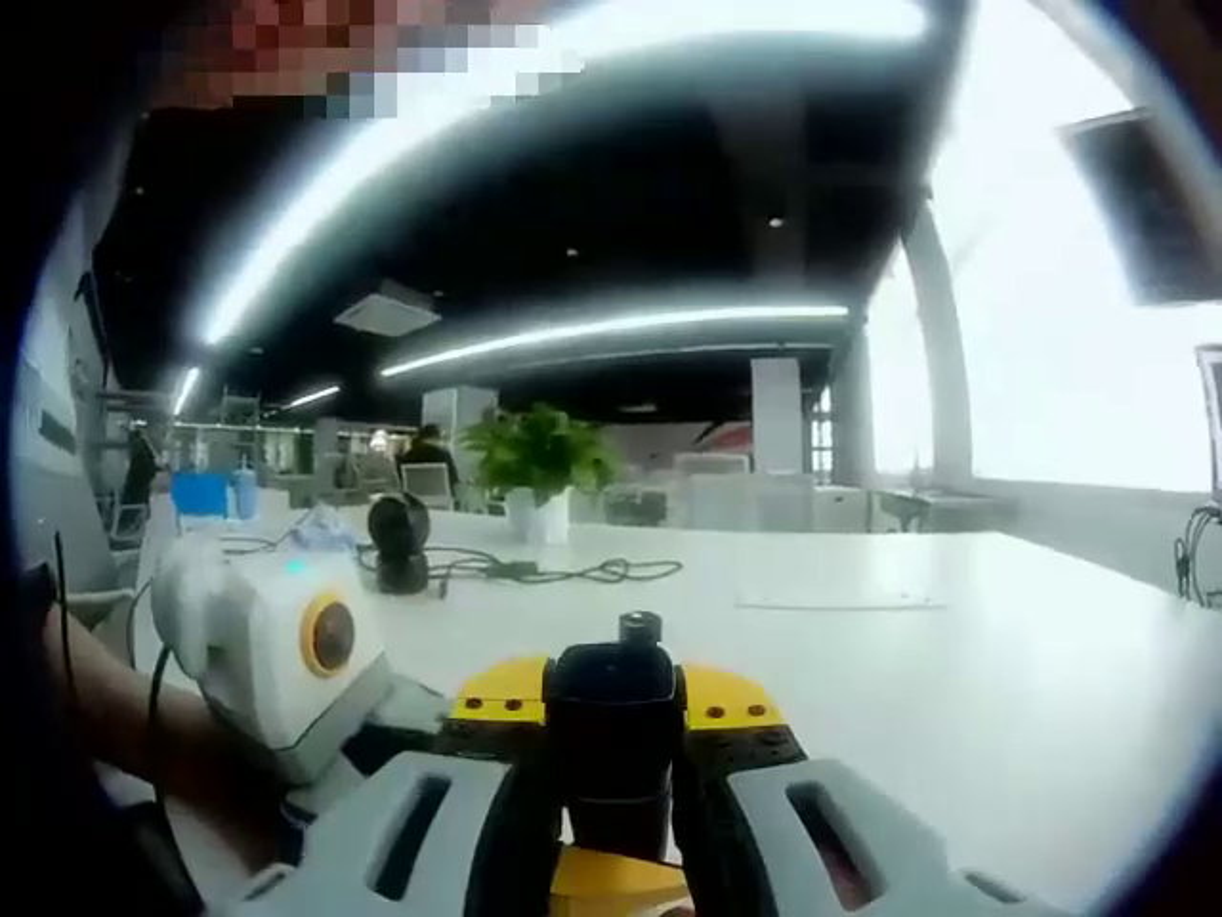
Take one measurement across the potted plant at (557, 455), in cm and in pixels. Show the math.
Real size ≈ 26.2 cm
Endpoints: (502, 494), (596, 428)
Size in the image = √((596 − 502)² + (494 − 428)²) = 115 px
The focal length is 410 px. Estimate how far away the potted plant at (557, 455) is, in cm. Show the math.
Depth = focal length × real size / size in the image = 410 × 26.2 / 115 = 93.4 cm
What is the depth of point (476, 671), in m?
0.306
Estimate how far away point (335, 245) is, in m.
2.322
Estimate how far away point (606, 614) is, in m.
0.474
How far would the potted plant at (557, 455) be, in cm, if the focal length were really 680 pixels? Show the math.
Depth = focal length × real size / size in the image = 680 × 26.2 / 115 = 154.9 cm
